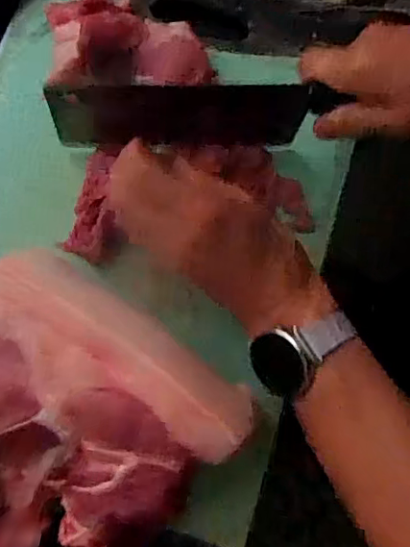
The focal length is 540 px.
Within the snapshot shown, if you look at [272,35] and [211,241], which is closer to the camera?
[211,241]

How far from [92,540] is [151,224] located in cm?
18.4

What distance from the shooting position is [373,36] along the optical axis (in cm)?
33.2

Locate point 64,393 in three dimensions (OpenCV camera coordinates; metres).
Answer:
(-0.081, 0.069, 0.307)

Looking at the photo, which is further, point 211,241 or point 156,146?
point 156,146

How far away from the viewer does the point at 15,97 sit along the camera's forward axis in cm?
41.1

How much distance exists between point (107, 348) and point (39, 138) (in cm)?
19.9

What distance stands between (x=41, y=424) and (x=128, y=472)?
5.6 cm

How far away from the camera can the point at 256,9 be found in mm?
455

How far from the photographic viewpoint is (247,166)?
0.41 meters

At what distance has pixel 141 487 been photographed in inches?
12.08

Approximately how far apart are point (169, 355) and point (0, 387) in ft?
0.33

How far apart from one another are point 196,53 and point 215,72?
24 millimetres

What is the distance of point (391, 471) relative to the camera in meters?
0.29

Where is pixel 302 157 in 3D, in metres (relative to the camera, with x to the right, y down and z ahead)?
(0.073, -0.090, 0.424)

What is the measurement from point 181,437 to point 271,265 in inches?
4.31

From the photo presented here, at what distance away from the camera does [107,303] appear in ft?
1.09

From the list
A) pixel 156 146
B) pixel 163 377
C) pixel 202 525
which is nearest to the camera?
pixel 163 377

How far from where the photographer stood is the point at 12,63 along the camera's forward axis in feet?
1.37

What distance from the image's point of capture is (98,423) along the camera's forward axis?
0.31 m

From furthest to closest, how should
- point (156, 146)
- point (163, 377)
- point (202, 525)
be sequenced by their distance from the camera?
point (156, 146) > point (202, 525) > point (163, 377)

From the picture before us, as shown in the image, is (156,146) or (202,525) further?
(156,146)

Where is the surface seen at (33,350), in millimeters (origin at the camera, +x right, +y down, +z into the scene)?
(-101, 45, 308)
